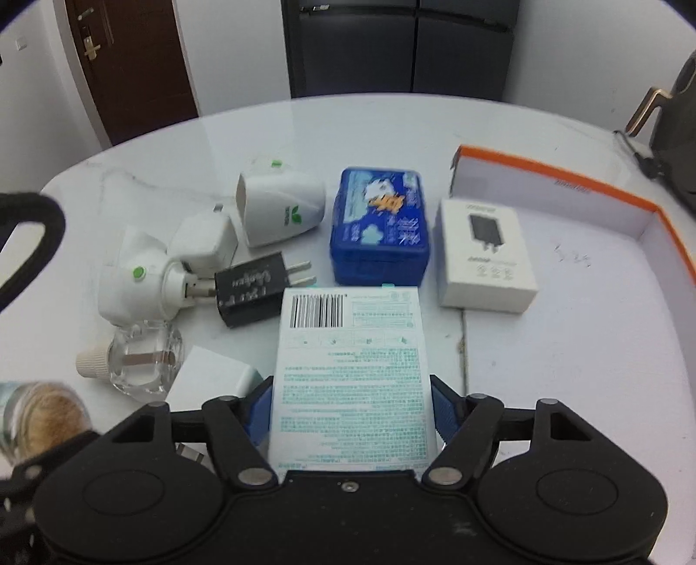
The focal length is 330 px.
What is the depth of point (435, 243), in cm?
21.8
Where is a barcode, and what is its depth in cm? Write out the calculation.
Position in the image: (317, 311)
Endpoints: (290, 311), (343, 311)
Size in the image = 343 − 290 = 53 px
True size ≈ 2.4 cm
Depth = focal length × true size ÷ size in the image = 330 × 2.4 ÷ 53 = 14.9 cm
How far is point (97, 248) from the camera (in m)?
0.243
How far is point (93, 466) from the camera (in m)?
0.047
